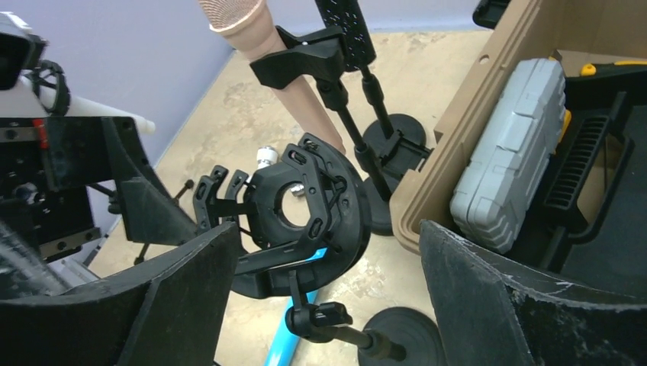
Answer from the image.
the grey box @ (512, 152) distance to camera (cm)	32
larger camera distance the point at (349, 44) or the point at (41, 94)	point at (41, 94)
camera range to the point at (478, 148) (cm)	34
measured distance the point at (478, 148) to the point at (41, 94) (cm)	55
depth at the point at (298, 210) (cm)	57
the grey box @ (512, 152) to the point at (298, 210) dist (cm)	35
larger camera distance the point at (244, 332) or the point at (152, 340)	point at (244, 332)
